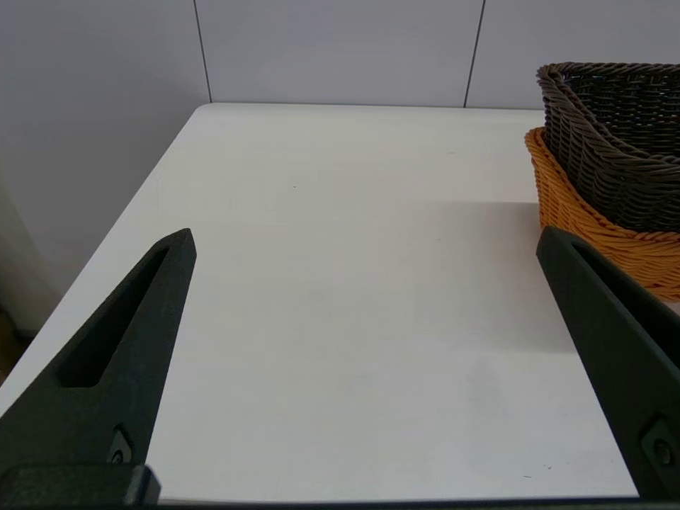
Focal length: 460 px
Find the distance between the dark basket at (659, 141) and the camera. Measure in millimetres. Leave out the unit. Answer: 458
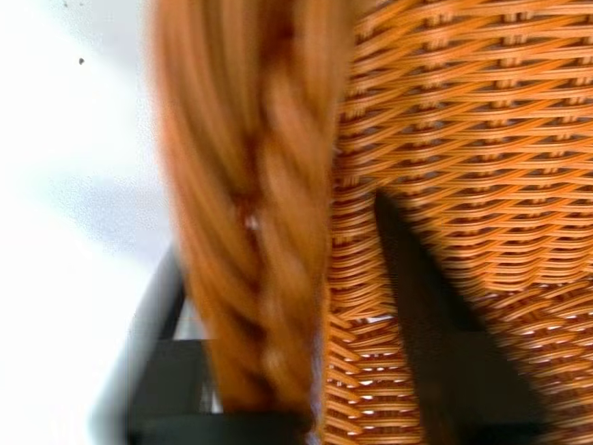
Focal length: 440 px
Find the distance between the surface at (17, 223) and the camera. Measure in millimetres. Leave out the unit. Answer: 139
